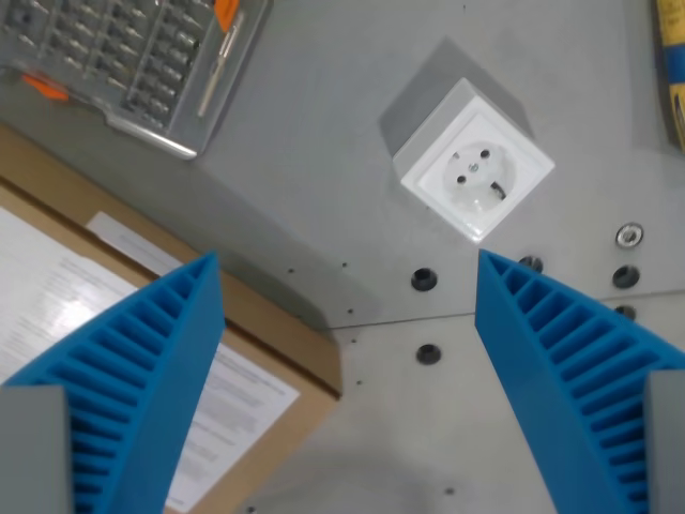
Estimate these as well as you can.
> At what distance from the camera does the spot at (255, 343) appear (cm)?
39.2 cm.
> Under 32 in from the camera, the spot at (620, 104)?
Yes.
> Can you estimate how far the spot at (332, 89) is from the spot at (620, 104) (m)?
0.171 m.
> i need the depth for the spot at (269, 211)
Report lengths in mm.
417 mm.
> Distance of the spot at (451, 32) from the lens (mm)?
369 mm.
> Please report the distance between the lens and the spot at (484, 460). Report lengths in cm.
51.1 cm.
